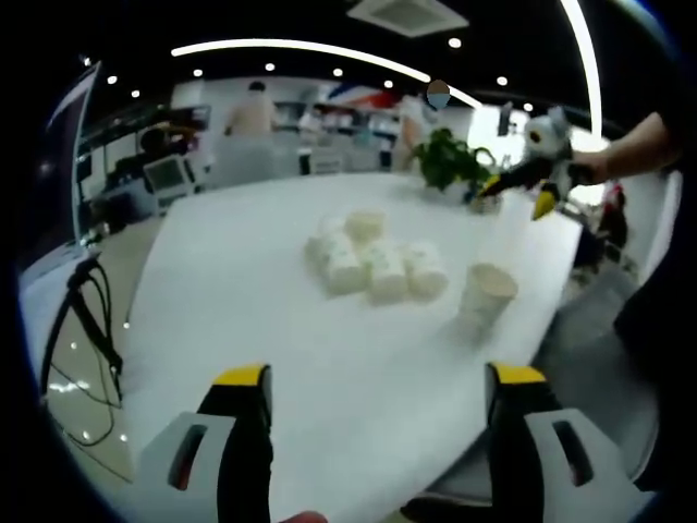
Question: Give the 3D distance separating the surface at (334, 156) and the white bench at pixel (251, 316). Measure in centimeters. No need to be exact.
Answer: approx 298 centimeters

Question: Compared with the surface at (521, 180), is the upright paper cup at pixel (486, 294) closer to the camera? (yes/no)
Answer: Yes.

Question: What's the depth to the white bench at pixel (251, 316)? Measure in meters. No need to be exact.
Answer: It's about 0.28 meters away.

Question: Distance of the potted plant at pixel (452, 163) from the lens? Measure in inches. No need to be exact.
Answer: I'd estimate 31 inches.

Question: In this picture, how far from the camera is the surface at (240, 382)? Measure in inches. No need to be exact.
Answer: 3 inches.

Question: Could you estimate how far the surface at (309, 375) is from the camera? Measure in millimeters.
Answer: The camera is 225 millimeters from the surface at (309, 375).

